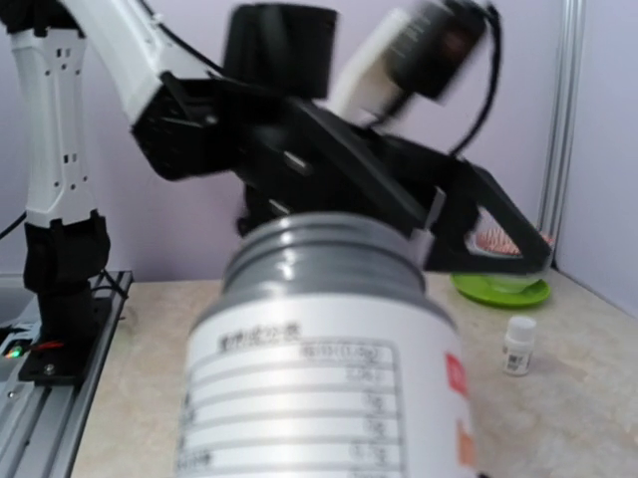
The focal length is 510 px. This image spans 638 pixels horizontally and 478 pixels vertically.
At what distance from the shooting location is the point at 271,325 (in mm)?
72

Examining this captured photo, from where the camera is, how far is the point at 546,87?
2.753 feet

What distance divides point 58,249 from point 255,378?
1.578 feet

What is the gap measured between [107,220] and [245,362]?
0.750 m

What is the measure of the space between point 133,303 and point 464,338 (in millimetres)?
436

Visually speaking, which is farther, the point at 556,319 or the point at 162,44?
the point at 556,319

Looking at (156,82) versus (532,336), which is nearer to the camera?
(156,82)

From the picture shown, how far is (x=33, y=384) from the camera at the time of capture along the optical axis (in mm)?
459

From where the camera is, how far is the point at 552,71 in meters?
0.832

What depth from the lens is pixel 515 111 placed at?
84.1cm

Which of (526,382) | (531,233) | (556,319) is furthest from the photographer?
(556,319)

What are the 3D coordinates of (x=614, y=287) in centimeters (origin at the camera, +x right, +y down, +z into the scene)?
(48.5, 7.8, 74.8)

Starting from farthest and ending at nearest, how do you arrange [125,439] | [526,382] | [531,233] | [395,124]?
[526,382] → [125,439] → [395,124] → [531,233]

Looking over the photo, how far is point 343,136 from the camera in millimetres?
195

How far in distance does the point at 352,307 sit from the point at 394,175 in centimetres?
19.5

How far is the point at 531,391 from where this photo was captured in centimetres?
49.1

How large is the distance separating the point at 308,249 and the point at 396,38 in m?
0.189

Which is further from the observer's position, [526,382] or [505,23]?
[505,23]

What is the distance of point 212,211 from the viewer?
30.77 inches

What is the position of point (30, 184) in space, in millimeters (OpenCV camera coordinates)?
(-290, -56, 479)

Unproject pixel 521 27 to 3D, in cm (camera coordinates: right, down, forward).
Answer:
(35.5, -36.2, 79.4)

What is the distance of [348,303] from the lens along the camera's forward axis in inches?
2.83

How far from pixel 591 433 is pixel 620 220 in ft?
1.440
